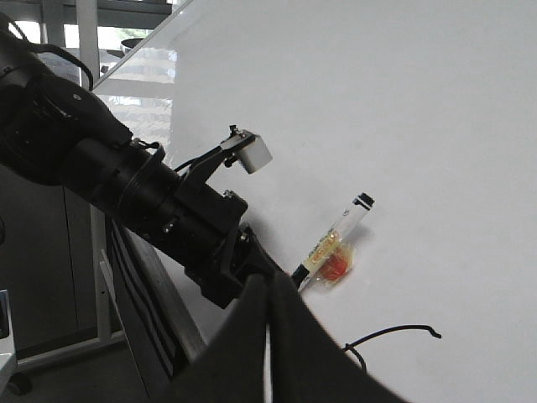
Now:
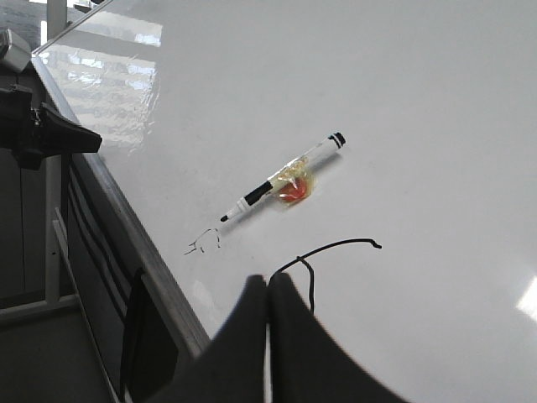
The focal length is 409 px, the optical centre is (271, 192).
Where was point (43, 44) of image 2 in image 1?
hidden
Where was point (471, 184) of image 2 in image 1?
out of view
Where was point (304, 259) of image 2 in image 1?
[354, 348]
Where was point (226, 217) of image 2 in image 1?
hidden
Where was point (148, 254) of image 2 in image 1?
[188, 334]
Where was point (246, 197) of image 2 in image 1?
hidden
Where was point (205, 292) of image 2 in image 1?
hidden
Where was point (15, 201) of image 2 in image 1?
[64, 247]
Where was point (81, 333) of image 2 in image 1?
[134, 369]
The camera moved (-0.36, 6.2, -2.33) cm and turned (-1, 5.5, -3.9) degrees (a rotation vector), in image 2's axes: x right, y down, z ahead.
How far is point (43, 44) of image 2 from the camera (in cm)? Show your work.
Match in image 1: hidden, so can't triangulate
Estimated depth ≈ 89.6 cm
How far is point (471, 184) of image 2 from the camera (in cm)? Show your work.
Match in image 1: out of view, so can't triangulate
Estimated depth ≈ 33.2 cm
